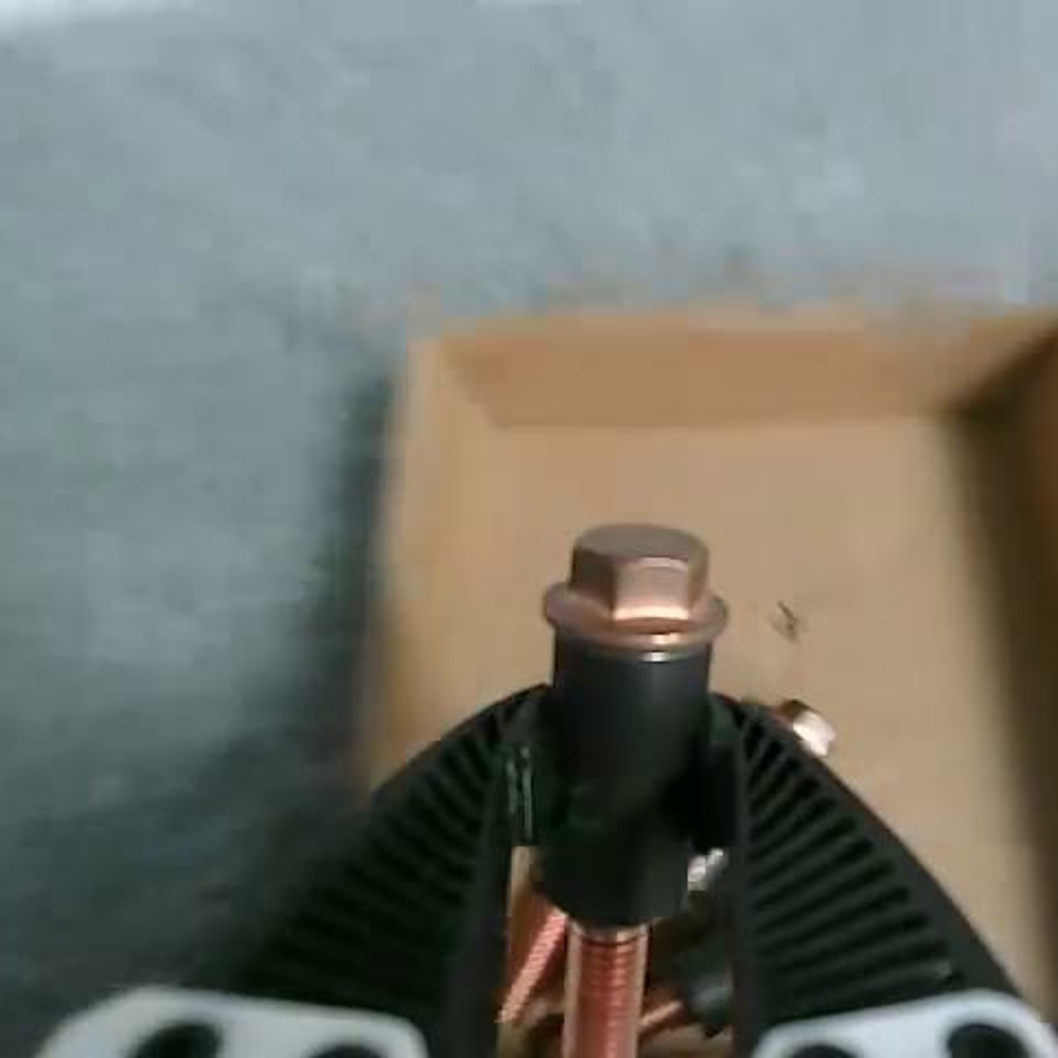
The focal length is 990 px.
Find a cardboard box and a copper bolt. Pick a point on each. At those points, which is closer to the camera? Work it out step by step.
Cardboard box: at (920, 494), depth ≈ 25.3 cm
Copper bolt: at (605, 970), depth ≈ 13.0 cm
Compare the depths: 13.0 < 25.3
Closer to the camera: copper bolt
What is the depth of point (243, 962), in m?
0.08
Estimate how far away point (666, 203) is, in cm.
30.2
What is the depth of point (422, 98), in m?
0.32
